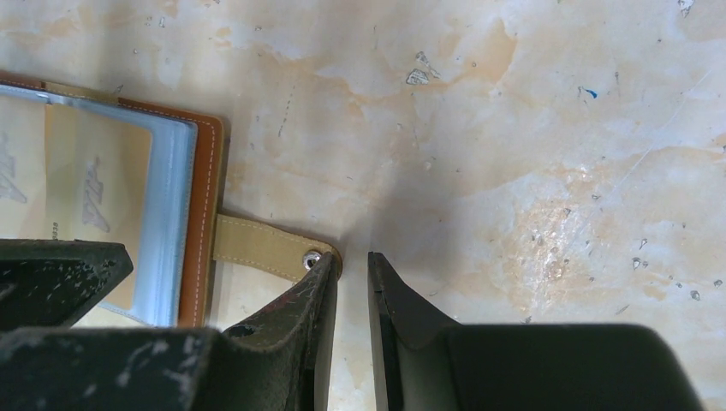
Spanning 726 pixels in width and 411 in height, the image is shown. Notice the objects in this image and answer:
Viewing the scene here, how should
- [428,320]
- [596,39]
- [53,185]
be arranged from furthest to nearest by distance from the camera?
[53,185]
[596,39]
[428,320]

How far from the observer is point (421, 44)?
134mm

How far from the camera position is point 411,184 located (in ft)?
0.47

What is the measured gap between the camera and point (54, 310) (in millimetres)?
109

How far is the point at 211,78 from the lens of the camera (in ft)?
0.52

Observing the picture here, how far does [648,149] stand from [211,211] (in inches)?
6.59

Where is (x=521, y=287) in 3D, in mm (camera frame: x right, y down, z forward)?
(60, 30, 139)

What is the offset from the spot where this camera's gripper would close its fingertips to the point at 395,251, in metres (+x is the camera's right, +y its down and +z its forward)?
(0.017, -0.003, 0.000)

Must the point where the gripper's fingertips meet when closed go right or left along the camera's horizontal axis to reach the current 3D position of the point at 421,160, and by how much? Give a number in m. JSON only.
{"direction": "right", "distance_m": 0.026}

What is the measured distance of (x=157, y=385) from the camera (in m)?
0.03

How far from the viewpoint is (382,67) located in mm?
138

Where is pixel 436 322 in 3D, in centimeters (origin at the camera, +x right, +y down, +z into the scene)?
(1.6, 2.4, 7.9)

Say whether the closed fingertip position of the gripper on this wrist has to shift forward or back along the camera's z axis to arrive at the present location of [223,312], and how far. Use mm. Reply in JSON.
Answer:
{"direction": "forward", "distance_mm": 28}

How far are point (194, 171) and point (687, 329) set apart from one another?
197mm

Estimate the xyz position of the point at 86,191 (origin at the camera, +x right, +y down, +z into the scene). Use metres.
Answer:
(-0.131, -0.008, 0.173)

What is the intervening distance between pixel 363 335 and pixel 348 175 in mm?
69

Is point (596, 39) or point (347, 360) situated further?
point (347, 360)

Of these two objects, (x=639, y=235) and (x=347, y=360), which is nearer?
(x=639, y=235)

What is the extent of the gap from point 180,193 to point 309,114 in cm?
6.6

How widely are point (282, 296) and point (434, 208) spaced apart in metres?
0.07

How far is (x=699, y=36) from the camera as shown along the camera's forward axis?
113 millimetres

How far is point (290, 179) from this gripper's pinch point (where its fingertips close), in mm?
42

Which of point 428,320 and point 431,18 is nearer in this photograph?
point 428,320

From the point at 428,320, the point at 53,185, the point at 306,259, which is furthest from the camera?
the point at 53,185

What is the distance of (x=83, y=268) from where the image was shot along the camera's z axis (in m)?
0.12

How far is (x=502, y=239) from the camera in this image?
0.453 ft
